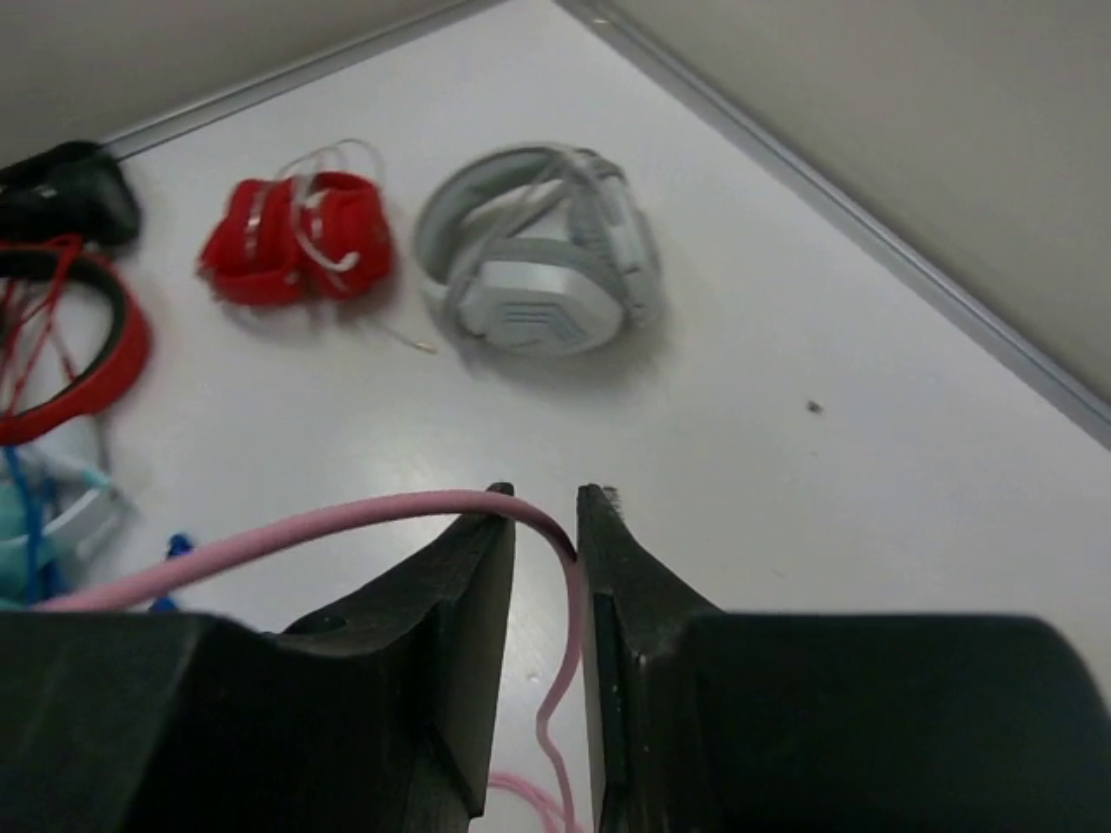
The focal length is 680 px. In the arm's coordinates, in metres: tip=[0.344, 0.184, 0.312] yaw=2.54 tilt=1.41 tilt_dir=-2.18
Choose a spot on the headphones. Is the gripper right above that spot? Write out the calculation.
Headphones: pixel (558, 294)
Where the gripper would land: (560, 698)
Gap right in the picture ≈ -0.003 m
Gap up in the picture ≈ 0.226 m
Picture right, in the arm's axes = (cos(yaw), sin(yaw)) = (cos(2.54), sin(2.54)) = (-0.824, 0.566)
Picture up, in the arm's axes = (-sin(yaw), cos(yaw)) = (-0.566, -0.824)
Move = gap right × picture right + gap up × picture up = -0.003 × (-0.824, 0.566) + 0.226 × (-0.566, -0.824) = (-0.125, -0.188) m
Goal = tip + move = (0.344, 0.184) + (-0.125, -0.188) = (0.219, -0.004) m
Distance to move = √((-0.125)² + (-0.188)²) = 0.226 m
Lined up (within 0.02 m)? 0.226 ≥ 0.02, so no
